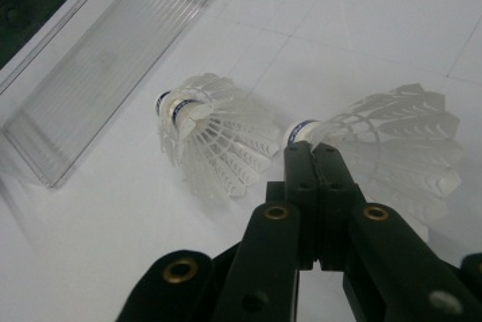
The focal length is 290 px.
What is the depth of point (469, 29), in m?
0.183
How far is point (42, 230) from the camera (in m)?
0.241
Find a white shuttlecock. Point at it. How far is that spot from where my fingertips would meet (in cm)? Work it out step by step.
Where the fingertips would meet: pixel (308, 182), depth ≈ 11.2 cm
White shuttlecock: pixel (219, 131), depth ≈ 20.2 cm
Forward = object depth − fingertip depth = 20.2 − 11.2 = 9.0 cm
Right of the fingertips ≈ -5.4 cm
Down from the fingertips ≈ -2.8 cm
Total distance = √(forward² + right² + down²) = √(9.0² + (-5.4)² + (-2.8)²) = 10.9 cm
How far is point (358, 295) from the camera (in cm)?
6.8
